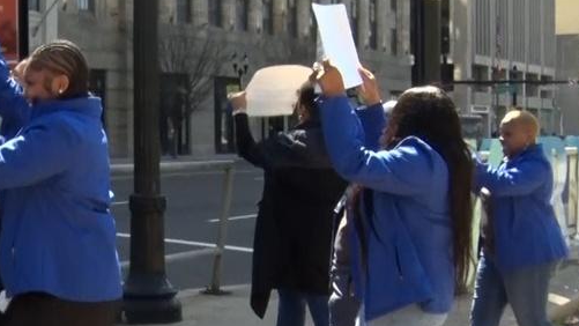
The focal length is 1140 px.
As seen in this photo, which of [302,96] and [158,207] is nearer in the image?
[302,96]

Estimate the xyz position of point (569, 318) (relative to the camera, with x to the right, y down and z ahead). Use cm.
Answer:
(239, 134, 1010)

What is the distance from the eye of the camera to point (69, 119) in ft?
12.5

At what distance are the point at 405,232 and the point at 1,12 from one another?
3.59 meters

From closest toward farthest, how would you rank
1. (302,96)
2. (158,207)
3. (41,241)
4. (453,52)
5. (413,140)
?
(41,241) < (413,140) < (302,96) < (158,207) < (453,52)

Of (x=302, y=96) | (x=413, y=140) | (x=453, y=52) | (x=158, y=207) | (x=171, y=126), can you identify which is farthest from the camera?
(x=453, y=52)

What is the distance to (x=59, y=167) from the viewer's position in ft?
12.2

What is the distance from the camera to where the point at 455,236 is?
4.56m

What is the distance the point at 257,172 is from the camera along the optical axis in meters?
37.3

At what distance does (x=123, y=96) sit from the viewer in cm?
4993

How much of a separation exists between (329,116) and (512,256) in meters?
2.48

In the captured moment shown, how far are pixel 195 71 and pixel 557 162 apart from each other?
40787mm

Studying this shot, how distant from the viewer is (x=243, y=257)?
14327 mm

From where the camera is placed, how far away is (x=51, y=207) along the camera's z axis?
3819 millimetres

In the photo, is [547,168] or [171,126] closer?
[547,168]

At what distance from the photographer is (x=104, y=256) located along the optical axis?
3.88m

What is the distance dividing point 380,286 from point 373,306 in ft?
0.29

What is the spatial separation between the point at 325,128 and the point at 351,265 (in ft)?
2.13

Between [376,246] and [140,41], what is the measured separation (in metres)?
4.66

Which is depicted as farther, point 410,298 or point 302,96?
point 302,96

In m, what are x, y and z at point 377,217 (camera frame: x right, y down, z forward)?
(0.34, 0.22, 4.52)

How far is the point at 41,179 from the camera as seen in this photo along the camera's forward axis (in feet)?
12.2

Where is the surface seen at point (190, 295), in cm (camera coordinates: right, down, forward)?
(-89, 118, 1011)
